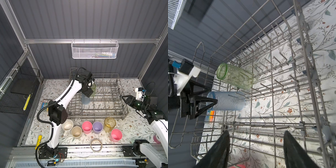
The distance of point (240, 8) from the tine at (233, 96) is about 388 mm.
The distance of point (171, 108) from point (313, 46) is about 480 mm.
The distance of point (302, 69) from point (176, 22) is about 528 mm.
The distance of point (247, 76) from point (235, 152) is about 325 mm.
